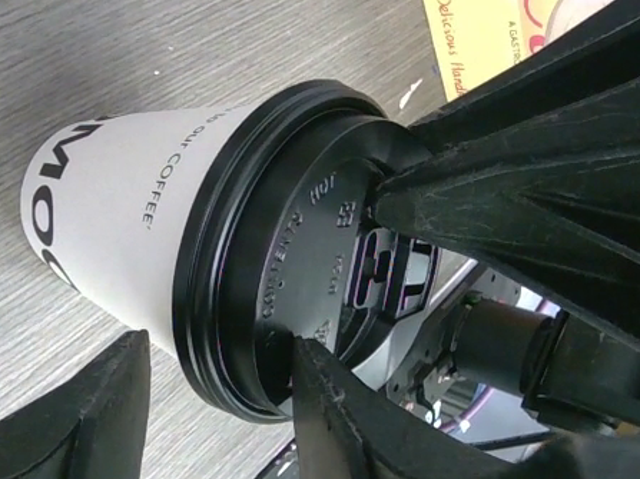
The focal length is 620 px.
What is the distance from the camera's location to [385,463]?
0.236 ft

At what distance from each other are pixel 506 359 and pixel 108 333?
0.300 m

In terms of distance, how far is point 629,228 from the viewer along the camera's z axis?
134 mm

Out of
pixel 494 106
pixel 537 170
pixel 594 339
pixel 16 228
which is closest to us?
pixel 537 170

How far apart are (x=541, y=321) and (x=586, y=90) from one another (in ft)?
1.109

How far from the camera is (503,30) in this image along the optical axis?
36.3 centimetres

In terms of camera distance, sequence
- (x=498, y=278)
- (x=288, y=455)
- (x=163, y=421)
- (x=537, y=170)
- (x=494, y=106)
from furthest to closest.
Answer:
(x=498, y=278), (x=288, y=455), (x=163, y=421), (x=494, y=106), (x=537, y=170)

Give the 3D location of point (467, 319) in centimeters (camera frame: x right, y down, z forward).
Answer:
(10.6, 6.0, 47.2)

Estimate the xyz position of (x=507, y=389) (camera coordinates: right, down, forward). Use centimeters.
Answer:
(13.0, 10.6, 45.4)

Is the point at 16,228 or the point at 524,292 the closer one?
the point at 16,228

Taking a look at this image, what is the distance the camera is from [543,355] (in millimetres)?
434

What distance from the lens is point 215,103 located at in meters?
0.267

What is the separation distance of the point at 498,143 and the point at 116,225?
0.092m

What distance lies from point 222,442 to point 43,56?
20.7cm

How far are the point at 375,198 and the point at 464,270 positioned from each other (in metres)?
0.353

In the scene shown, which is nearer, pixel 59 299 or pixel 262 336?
pixel 262 336

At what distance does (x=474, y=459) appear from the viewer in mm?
78

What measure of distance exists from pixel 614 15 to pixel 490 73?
259 mm

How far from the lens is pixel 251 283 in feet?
0.424

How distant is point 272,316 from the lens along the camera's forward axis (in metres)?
0.137

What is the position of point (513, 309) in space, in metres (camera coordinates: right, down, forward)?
(0.138, 0.052, 0.472)

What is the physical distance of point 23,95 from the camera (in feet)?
0.653
